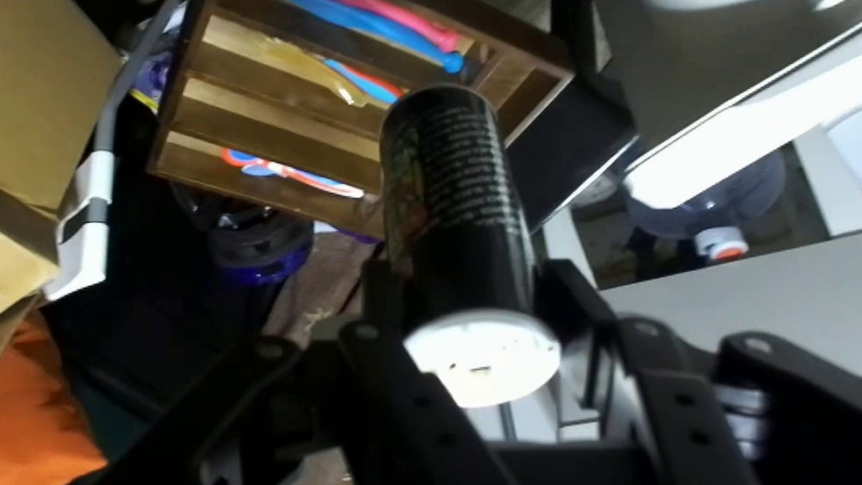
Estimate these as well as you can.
**Is the width of the black container located at (458, 238) above 0.6 inches?**
yes

